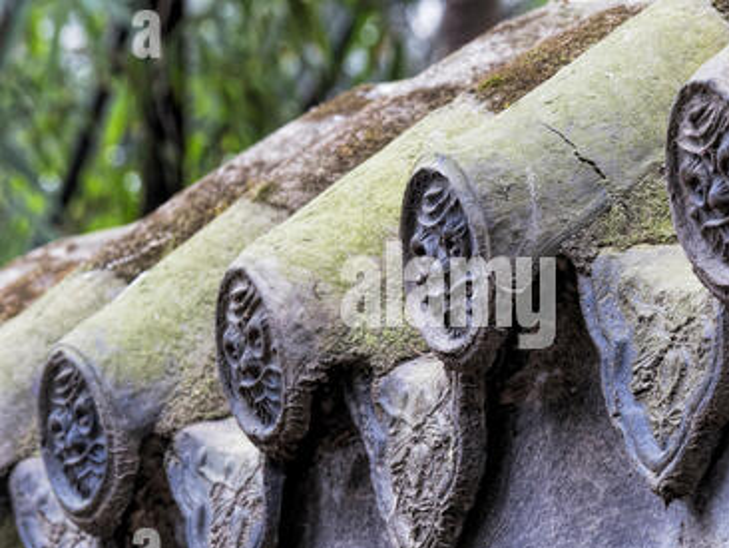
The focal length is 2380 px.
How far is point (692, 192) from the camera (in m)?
1.222
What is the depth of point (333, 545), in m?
1.558
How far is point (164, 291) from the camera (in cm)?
167.0
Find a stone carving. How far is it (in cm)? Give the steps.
Position in the image: (664, 361)
Opposite edges: (638, 248), (692, 489)
Apparent span = √((692 − 638)² + (489 − 248)²) = 247 px
Actual span ≈ 13.1 cm
Depth = focal length × actual span ÷ apparent span = 2380 × 13.1 ÷ 247 = 126.2 cm
